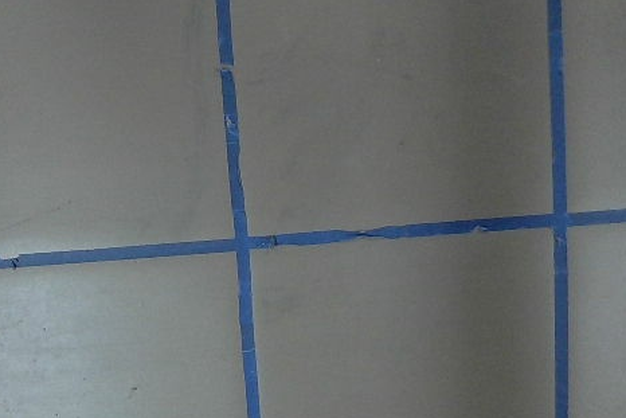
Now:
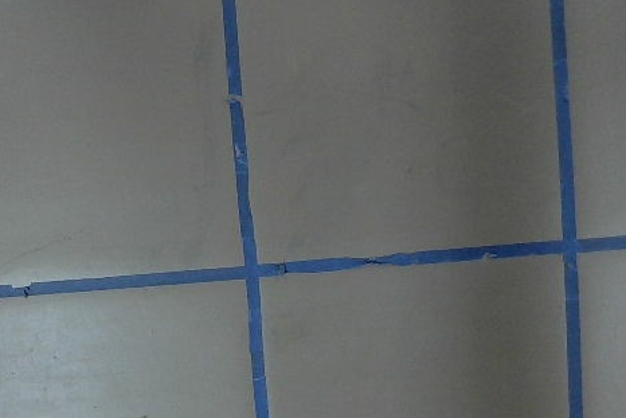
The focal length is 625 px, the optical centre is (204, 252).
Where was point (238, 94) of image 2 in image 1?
[229, 63]
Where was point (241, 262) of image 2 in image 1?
[231, 234]
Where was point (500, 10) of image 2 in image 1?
out of view
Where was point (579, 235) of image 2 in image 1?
[570, 209]
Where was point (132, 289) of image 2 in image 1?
[121, 261]
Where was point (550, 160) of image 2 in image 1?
[542, 133]
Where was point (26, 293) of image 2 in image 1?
[14, 265]
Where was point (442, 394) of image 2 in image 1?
[430, 366]
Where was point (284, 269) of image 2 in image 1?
[274, 241]
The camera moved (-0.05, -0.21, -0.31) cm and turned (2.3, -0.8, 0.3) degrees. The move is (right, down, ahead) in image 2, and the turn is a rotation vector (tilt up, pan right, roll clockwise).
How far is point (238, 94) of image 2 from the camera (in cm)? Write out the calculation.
Same point in image 1: (229, 63)
Lens distortion: small
Without the rotation = (229, 63) rotated by (-2.3, 0.8, -0.3) degrees = (237, 90)
Parallax in y = 90 − 94 = -4 px, too small to triangulate
Estimated depth ≈ 47.4 cm
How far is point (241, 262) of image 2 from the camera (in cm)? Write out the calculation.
Same point in image 1: (231, 234)
Lens distortion: small
Without the rotation = (231, 234) rotated by (-2.3, 0.8, -0.3) degrees = (240, 259)
Parallax in y = 259 − 262 = -3 px, too small to triangulate
Estimated depth ≈ 48.4 cm
